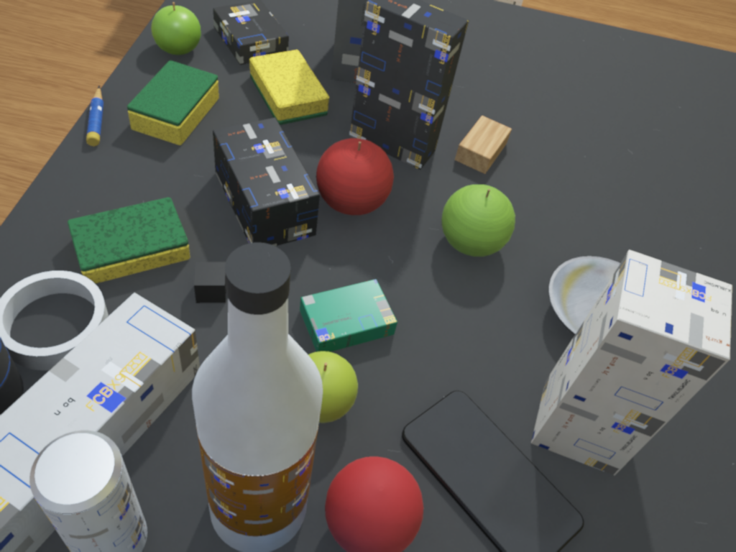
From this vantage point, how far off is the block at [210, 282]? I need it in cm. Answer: 65.2 cm
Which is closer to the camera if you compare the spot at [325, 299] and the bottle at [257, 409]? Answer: The bottle at [257, 409]
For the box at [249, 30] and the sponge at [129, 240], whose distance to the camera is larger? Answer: The box
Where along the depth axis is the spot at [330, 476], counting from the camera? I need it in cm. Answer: 58.0 cm
